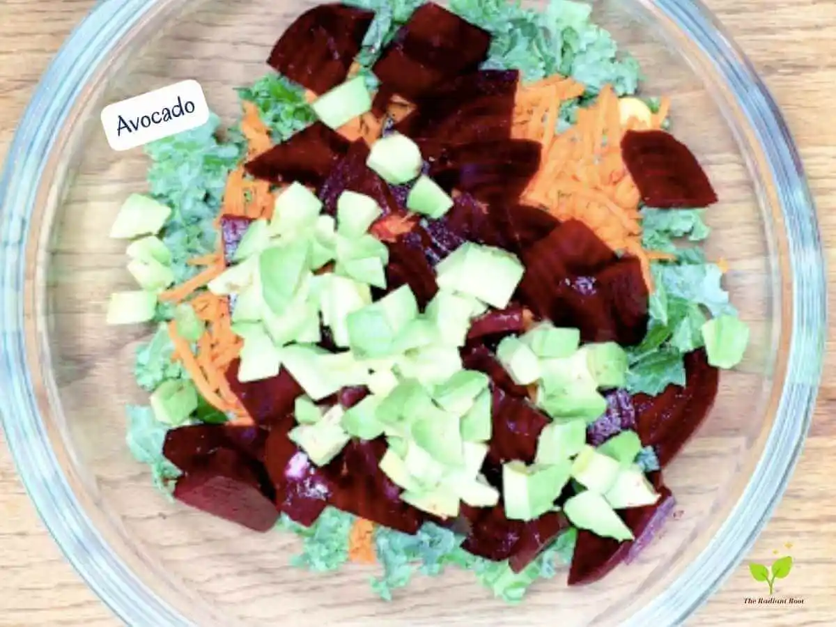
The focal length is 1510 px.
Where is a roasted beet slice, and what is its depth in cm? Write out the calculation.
Location: (462, 100)
Edge pixels: (394, 127), (517, 86)
Apparent size = √((517 - 394)² + (127 - 86)²) = 130 px
Actual size ≈ 4.1 cm
Depth = focal length · actual size / apparent size = 1510 · 4.1 / 130 = 47.6 cm
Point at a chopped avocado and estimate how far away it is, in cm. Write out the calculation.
Location: (481, 273)
Edge pixels: (435, 267), (521, 279)
Apparent size = √((521 - 435)² + (279 - 267)²) = 87 px
Actual size ≈ 2.7 cm
Depth = focal length · actual size / apparent size = 1510 · 2.7 / 87 = 46.9 cm
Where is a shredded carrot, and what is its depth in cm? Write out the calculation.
Location: (191, 284)
Edge pixels: (161, 300), (223, 267)
Apparent size = √((223 - 161)² + (300 - 267)²) = 70 px
Actual size ≈ 2.2 cm
Depth = focal length · actual size / apparent size = 1510 · 2.2 / 70 = 47.5 cm
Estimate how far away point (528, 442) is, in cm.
47.6
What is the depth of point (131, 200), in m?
0.489
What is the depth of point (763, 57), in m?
0.488
